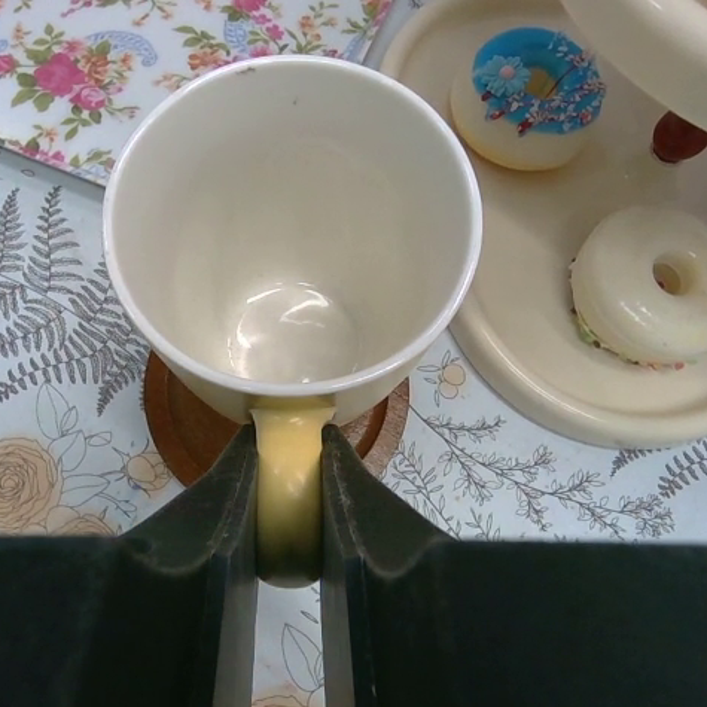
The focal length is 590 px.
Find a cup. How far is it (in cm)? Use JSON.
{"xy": [293, 201], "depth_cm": 16.7}
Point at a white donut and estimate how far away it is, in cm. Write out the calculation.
Location: (655, 279)
Opposite edges: (656, 209), (656, 366)
Span in the image = 366 - 209 = 157 px
Actual span ≈ 6.7 cm
Depth = focal length × actual span / span in the image = 590 × 6.7 / 157 = 25.2 cm
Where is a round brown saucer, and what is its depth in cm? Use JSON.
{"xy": [192, 435], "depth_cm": 23.5}
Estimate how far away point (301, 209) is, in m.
0.169
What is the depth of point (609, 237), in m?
0.243
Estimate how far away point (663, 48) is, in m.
0.129
